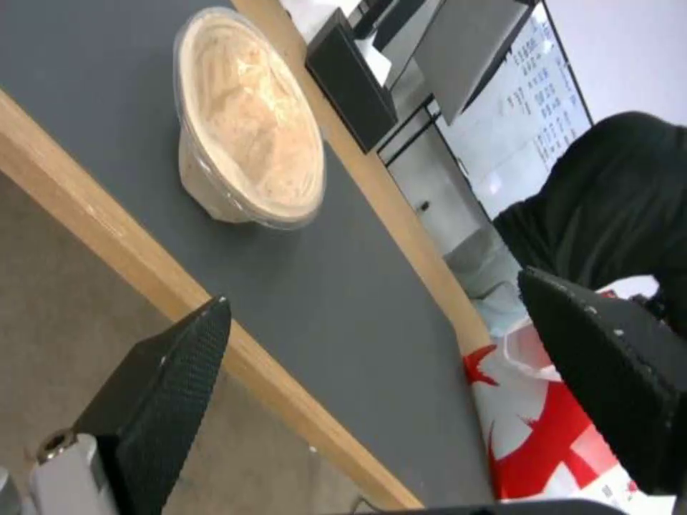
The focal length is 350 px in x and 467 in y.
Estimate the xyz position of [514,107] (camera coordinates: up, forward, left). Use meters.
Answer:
(0.839, 2.511, -1.249)

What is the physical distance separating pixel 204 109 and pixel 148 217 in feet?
0.250

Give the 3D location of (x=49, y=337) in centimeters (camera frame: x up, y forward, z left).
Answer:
(-13.5, 83.7, 70.5)

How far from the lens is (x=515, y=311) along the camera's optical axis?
1229 mm

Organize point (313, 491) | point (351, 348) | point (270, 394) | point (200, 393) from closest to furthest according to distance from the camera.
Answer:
1. point (200, 393)
2. point (270, 394)
3. point (351, 348)
4. point (313, 491)

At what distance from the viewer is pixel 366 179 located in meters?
0.697

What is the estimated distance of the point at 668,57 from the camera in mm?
2254

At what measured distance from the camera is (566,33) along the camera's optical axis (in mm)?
2280

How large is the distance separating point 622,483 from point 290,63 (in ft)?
2.253

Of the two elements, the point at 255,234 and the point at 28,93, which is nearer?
the point at 28,93

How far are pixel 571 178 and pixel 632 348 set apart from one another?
132.9cm

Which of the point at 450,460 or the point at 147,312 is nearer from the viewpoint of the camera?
the point at 450,460

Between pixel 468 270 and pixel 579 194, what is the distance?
1.320 feet

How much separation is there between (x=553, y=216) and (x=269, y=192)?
1.179 meters

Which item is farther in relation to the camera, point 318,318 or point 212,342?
point 318,318

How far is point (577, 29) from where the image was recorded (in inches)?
89.07

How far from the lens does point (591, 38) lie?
2.270 m

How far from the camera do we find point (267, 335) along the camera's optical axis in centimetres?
28.5

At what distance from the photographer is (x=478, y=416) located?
2.132 feet

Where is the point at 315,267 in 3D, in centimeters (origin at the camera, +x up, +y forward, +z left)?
(-0.4, 39.1, 3.0)

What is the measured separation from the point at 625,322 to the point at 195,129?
218 millimetres

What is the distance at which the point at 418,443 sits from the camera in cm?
41.5

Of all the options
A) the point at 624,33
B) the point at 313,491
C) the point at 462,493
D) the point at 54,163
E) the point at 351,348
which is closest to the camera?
the point at 54,163
